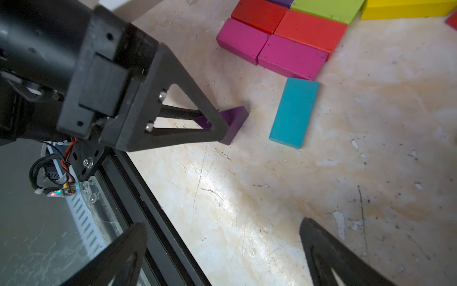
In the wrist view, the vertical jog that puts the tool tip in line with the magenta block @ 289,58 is 3.2 inches up.
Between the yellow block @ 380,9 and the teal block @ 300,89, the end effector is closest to the teal block.
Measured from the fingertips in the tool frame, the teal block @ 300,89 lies 2.9 inches right, 2.2 inches up and 3.8 inches forward.
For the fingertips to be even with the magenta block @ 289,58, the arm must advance 4.6 inches.
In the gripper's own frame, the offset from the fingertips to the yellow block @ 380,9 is 5.6 inches right, 4.7 inches up and 4.6 inches forward.
